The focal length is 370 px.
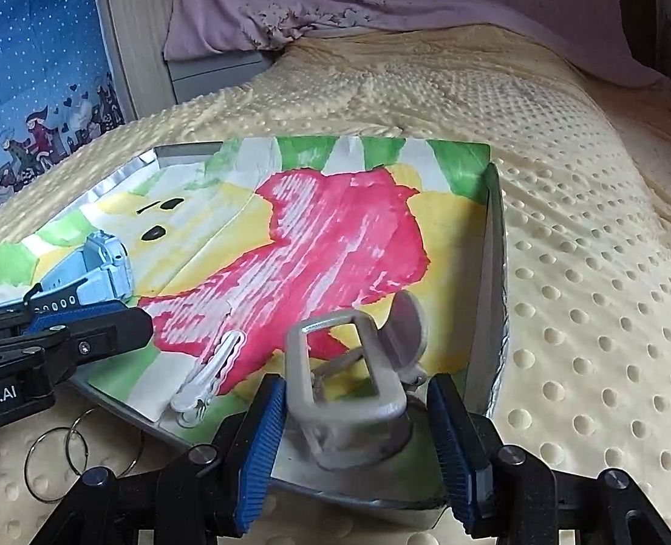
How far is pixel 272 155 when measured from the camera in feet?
1.041

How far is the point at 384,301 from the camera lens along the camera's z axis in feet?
0.637

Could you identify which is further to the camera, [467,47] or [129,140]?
[467,47]

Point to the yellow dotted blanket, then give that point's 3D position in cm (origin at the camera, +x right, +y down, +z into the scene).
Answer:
(623, 304), at (16.2, 1.6, 16.3)

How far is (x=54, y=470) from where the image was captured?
0.123m

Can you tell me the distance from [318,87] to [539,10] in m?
1.036

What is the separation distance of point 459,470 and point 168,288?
0.664ft

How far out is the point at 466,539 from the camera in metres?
0.097

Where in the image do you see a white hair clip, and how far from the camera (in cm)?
(207, 371), 16.5 cm

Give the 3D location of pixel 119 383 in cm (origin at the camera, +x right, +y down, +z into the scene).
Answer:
(-10.9, 5.4, 15.9)

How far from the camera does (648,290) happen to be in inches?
6.63

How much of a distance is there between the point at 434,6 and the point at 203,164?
0.989 meters

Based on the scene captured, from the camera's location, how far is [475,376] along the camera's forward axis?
135mm

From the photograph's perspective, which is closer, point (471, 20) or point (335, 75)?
point (335, 75)

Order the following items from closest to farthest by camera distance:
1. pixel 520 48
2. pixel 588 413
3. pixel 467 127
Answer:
pixel 588 413 < pixel 467 127 < pixel 520 48

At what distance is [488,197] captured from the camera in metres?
0.244

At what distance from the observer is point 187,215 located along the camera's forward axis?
0.962ft

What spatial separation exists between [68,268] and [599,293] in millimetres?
322

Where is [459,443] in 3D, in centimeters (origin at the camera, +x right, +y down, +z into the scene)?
(2.9, 4.0, 7.8)
